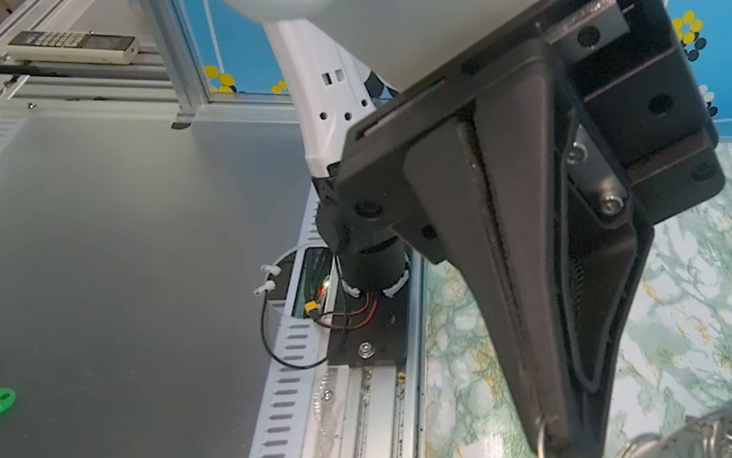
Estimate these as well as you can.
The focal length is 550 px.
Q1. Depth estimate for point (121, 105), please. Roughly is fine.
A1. 757 millimeters.

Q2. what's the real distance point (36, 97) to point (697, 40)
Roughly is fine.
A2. 792 millimeters.

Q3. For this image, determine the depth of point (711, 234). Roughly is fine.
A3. 498 millimeters.

